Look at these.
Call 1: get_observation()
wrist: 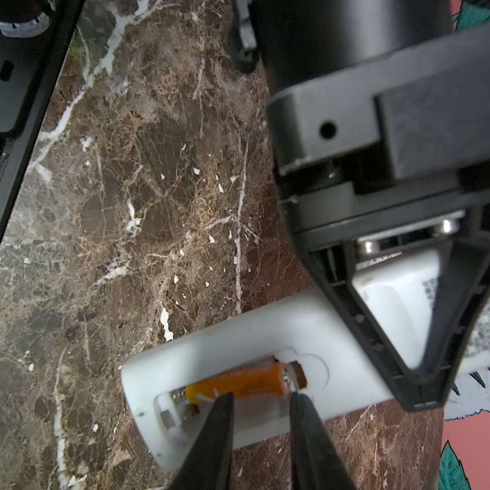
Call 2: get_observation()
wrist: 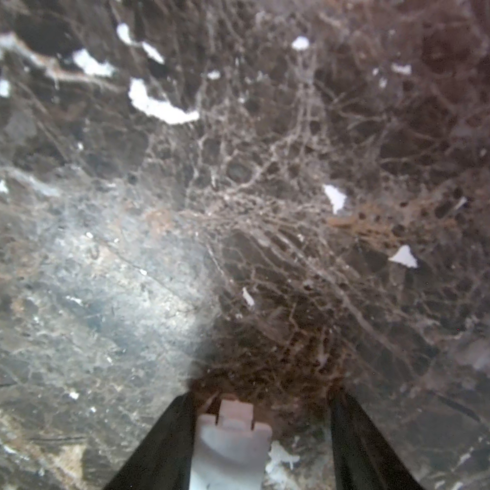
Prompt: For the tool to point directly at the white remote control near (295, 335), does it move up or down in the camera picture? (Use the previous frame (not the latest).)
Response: up

